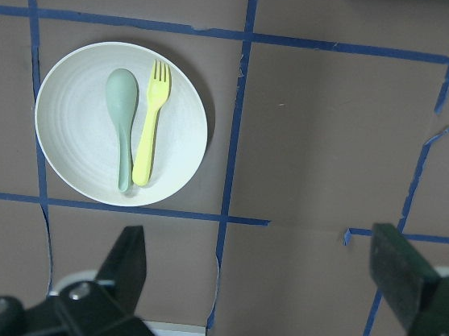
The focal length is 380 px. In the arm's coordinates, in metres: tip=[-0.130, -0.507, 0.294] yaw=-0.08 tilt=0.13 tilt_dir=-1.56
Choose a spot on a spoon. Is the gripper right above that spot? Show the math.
Spoon: pixel (122, 90)
Where the gripper would land: (241, 90)
Offset right in the image ~ -0.138 m
Offset up in the image ~ 0.005 m
Image right, in the arm's axes = (cos(yaw), sin(yaw)) = (cos(-0.08), sin(-0.08)) = (0.997, -0.080)
Image up, in the arm's axes = (-sin(yaw), cos(yaw)) = (0.080, 0.997)
Move = offset right * image right + offset up * image up = -0.138 * (0.997, -0.080) + 0.005 * (0.080, 0.997) = (-0.137, 0.016) m
Target = tip + move = (-0.130, -0.507) + (-0.137, 0.016) = (-0.267, -0.491) m
Length of the move = sqrt((-0.137)**2 + 0.016**2) = 0.138 m
Lined up (within 0.02 m)? 0.138 >= 0.02, so no
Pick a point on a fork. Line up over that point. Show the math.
Fork: pixel (157, 93)
Where the gripper would land: (241, 90)
Offset right in the image ~ -0.097 m
Offset up in the image ~ 0.000 m
Image right, in the arm's axes = (cos(yaw), sin(yaw)) = (cos(-0.08), sin(-0.08)) = (0.997, -0.080)
Image up, in the arm's axes = (-sin(yaw), cos(yaw)) = (0.080, 0.997)
Move = offset right * image right + offset up * image up = -0.097 * (0.997, -0.080) + 0.000 * (0.080, 0.997) = (-0.097, 0.008) m
Target = tip + move = (-0.130, -0.507) + (-0.097, 0.008) = (-0.227, -0.499) m
Length of the move = sqrt((-0.097)**2 + 0.008**2) = 0.097 m
Lined up to begin with (within 0.02 m)? 0.097 >= 0.02, so no
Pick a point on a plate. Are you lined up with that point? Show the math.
Plate: pixel (76, 138)
Where the gripper would land: (241, 90)
Offset right in the image ~ -0.202 m
Offset up in the image ~ -0.054 m
Image right, in the arm's axes = (cos(yaw), sin(yaw)) = (cos(-0.08), sin(-0.08)) = (0.997, -0.080)
Image up, in the arm's axes = (-sin(yaw), cos(yaw)) = (0.080, 0.997)
Move = offset right * image right + offset up * image up = -0.202 * (0.997, -0.080) + (-0.054) * (0.080, 0.997) = (-0.206, -0.038) m
Target = tip + move = (-0.130, -0.507) + (-0.206, -0.038) = (-0.336, -0.545) m
Length of the move = sqrt((-0.206)**2 + (-0.038)**2) = 0.209 m
Lined up (within 0.02 m)? 0.209 >= 0.02, so no
